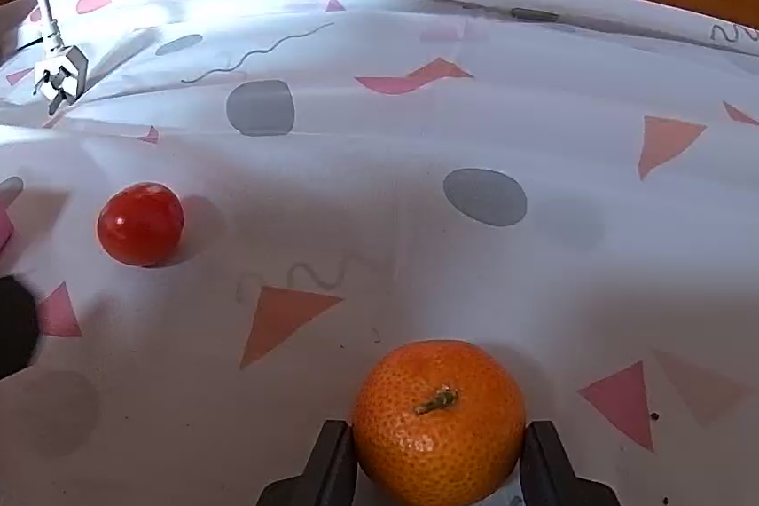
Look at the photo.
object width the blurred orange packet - not in frame
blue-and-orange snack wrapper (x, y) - no blue-and-orange snack wrapper visible
